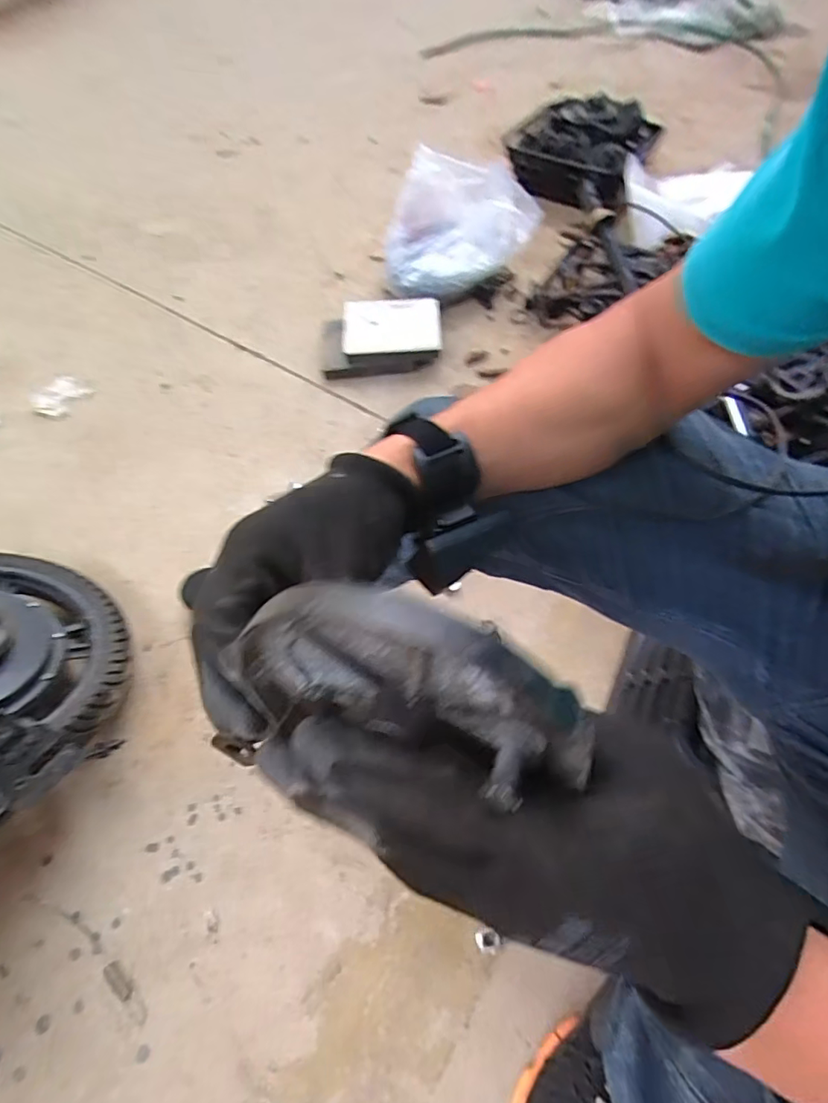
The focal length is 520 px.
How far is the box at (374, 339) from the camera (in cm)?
107.0
